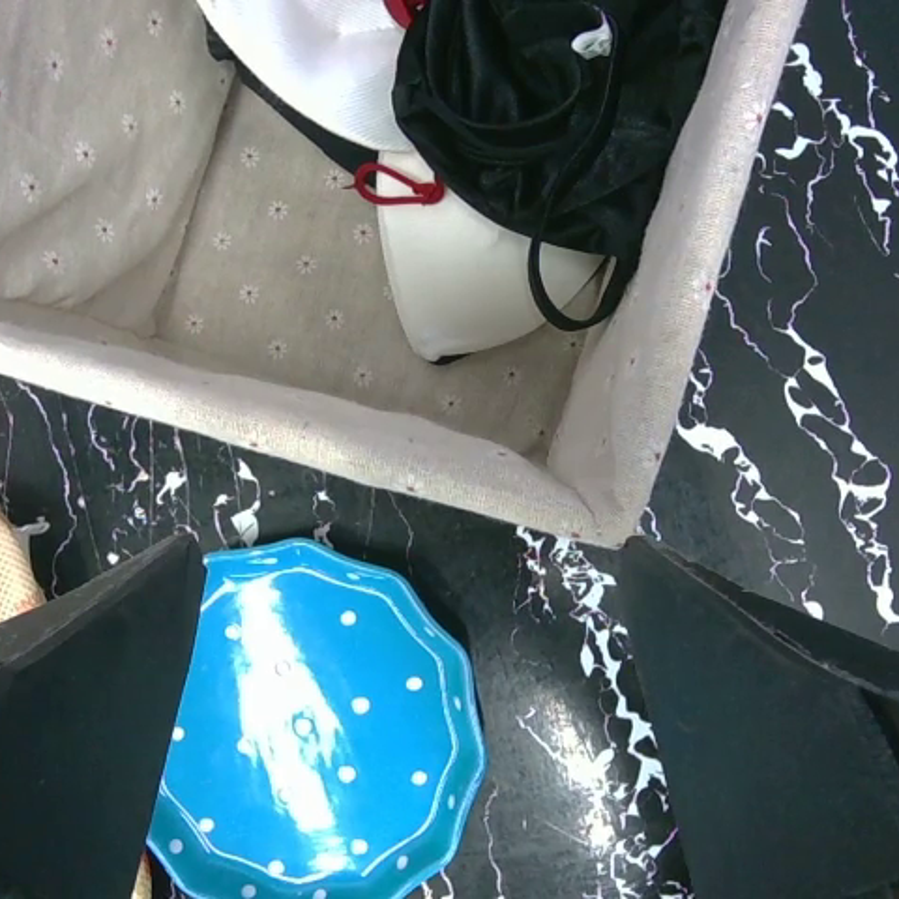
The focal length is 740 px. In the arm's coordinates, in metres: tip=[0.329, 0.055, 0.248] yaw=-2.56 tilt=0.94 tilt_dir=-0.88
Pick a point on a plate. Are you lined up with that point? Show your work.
Plate: pixel (324, 766)
Spot straight below the gripper: (481, 520)
Error right in the picture ≈ -0.084 m
Error up in the picture ≈ -0.127 m
Picture right, in the arm's axes = (cos(yaw), sin(yaw)) = (cos(-2.56), sin(-2.56)) = (-0.836, -0.549)
Picture up, in the arm's axes = (-sin(yaw), cos(yaw)) = (0.549, -0.836)
Move = error right × picture right + error up × picture up = -0.084 × (-0.836, -0.549) + (-0.127) × (0.549, -0.836) = (0.001, 0.152) m
New position = tip + move = (0.329, 0.055) + (0.001, 0.152) = (0.330, 0.207) m
Distance to move = √(0.001² + 0.152²) = 0.152 m
Lined up (within 0.02 m)? 0.152 ≥ 0.02, so no
